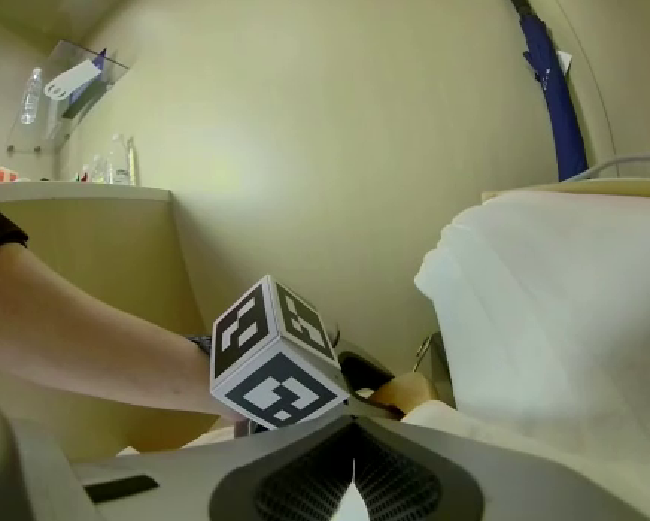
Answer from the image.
The depth of the spot at x=379, y=156 is 388 millimetres.
In camera coordinates, the spot at x=252, y=309 has a depth of 173 millimetres.
Measured from the camera, the closer of the spot at x=284, y=215 and the spot at x=234, y=354 is the spot at x=234, y=354.
